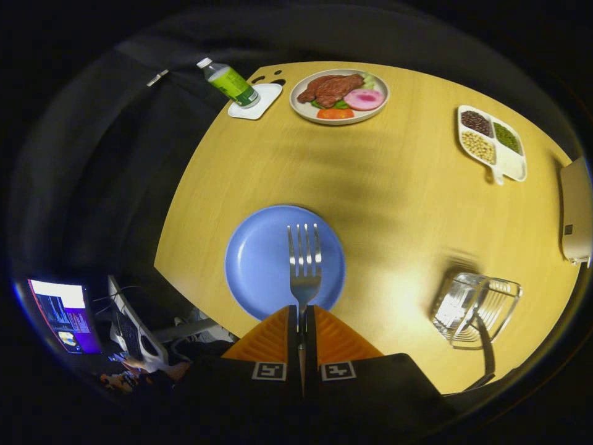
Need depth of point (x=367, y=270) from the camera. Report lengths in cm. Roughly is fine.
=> 27 cm
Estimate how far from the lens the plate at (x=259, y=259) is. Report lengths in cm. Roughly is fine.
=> 33 cm
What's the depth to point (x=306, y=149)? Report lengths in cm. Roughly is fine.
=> 35 cm
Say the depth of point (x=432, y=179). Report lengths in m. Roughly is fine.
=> 0.26 m
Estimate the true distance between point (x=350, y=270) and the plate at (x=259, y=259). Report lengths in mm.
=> 149 mm
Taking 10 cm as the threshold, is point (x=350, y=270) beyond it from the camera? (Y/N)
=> Y
